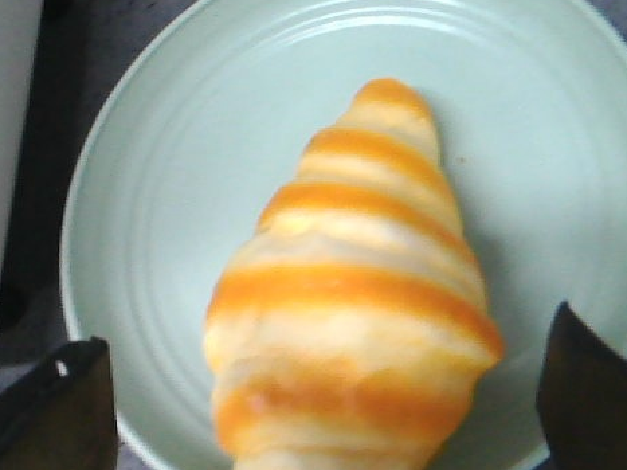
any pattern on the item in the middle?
It has alternating darker and paler bands running across it.
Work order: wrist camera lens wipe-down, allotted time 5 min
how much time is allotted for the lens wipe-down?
The work order allots 5 min for it.
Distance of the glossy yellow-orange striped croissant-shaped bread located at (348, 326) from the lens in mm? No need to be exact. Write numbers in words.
one hundred sixty-two millimetres
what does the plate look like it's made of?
plastic or glazed ceramic
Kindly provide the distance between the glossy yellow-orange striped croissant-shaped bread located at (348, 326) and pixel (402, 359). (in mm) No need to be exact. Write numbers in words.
fifteen millimetres
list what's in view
croissant-shaped item, plate, dark gripper fingers
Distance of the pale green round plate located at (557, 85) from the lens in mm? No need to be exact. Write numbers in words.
two hundred twenty-two millimetres
